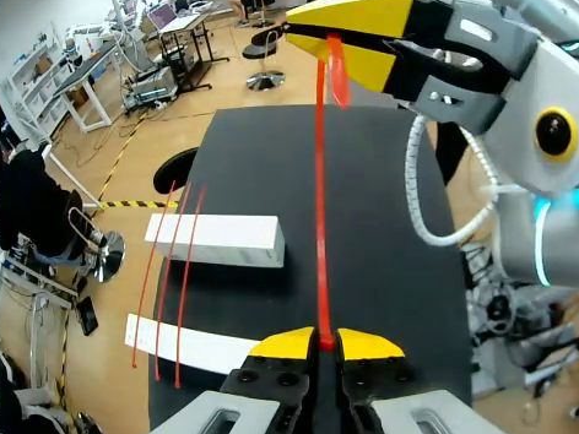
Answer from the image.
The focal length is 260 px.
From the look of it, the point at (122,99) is 2.55 metres from the camera.
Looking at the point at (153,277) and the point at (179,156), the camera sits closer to the point at (179,156).
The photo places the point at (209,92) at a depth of 2.26 metres.
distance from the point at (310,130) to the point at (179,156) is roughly 0.51 metres
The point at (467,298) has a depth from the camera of 0.99 metres.
